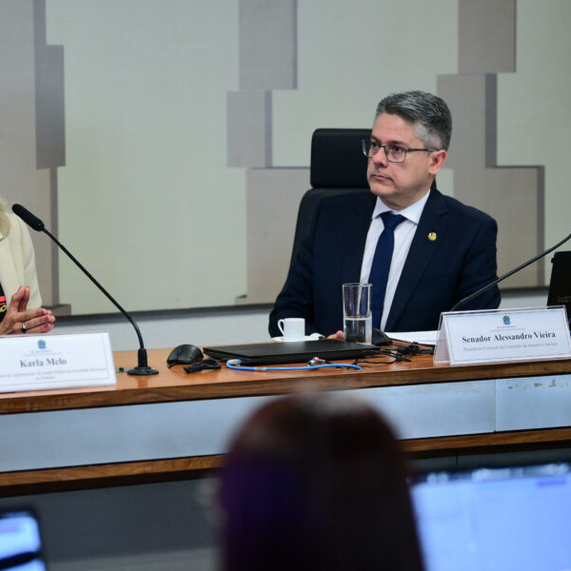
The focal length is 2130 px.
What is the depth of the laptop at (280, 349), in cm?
463.7
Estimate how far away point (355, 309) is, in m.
4.973
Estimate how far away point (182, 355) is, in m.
4.586
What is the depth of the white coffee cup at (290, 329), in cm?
500.0
